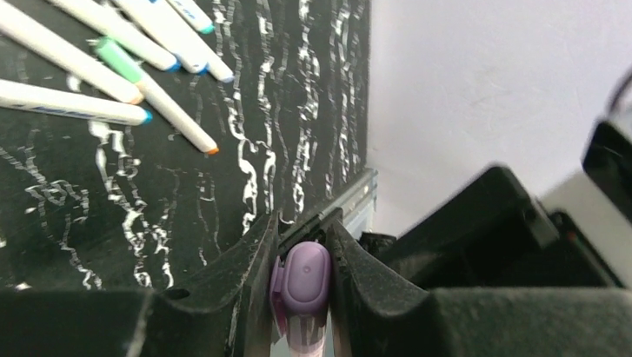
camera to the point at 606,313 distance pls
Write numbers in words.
Three centimetres
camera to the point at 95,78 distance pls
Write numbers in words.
Twenty-two centimetres
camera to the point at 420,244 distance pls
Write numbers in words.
Nineteen centimetres
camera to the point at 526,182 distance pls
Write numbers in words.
Sixty-six centimetres
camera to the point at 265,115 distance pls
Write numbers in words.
Forty centimetres
